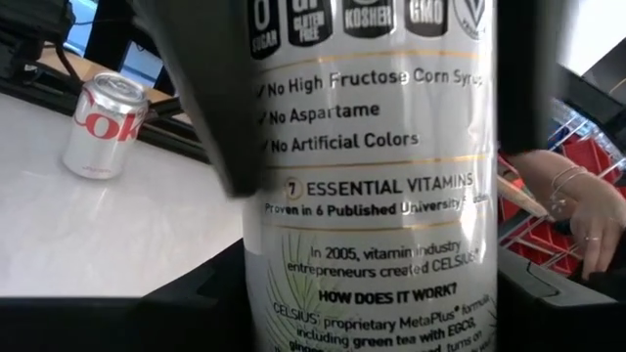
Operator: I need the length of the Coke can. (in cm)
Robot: around 13 centimeters
